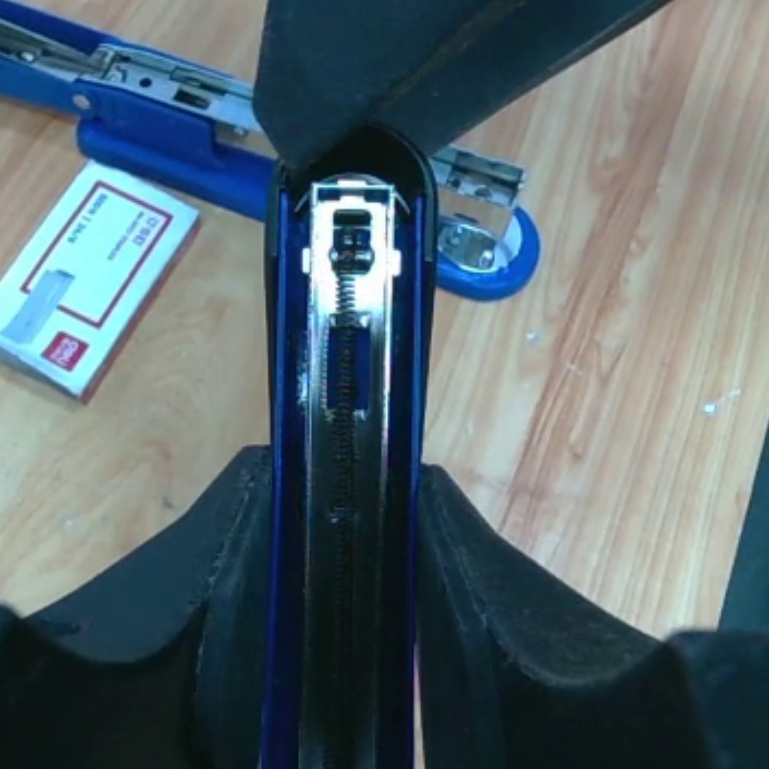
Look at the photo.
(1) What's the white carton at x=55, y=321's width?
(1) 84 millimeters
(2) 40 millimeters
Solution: (2) 40 millimeters
